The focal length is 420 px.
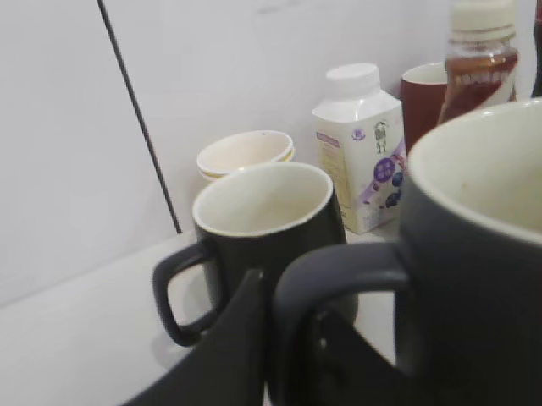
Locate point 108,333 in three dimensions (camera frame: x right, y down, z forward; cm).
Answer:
(-10.9, 9.7, 28.2)

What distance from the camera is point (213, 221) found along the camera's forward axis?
24.5cm

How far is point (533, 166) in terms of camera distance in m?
0.115

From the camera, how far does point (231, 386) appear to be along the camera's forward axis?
0.065 metres

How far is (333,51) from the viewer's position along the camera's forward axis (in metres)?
0.403

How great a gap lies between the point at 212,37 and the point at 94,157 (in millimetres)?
135

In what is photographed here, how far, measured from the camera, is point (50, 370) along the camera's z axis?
262 mm

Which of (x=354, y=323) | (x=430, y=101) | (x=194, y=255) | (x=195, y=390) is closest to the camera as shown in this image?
(x=195, y=390)

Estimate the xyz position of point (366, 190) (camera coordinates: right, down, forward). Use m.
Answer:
(0.073, 0.002, 0.318)

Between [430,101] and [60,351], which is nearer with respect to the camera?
[60,351]

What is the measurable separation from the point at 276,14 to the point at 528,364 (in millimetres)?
348

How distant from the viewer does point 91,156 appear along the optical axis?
0.326 m

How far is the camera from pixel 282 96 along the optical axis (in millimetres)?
391

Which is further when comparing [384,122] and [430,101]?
[430,101]

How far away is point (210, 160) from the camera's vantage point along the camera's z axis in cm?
31.0

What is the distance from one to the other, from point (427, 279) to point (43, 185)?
12.33 inches

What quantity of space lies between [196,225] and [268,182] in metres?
0.065

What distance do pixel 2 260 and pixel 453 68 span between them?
34.2 centimetres

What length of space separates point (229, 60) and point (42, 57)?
14.0cm

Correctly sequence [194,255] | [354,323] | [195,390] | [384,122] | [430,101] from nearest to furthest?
1. [195,390]
2. [194,255]
3. [354,323]
4. [384,122]
5. [430,101]

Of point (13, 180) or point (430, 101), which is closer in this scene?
point (13, 180)

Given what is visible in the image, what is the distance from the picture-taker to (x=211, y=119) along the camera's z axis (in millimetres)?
364

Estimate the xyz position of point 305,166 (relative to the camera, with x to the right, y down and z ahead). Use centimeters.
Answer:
(2.1, -1.4, 25.6)
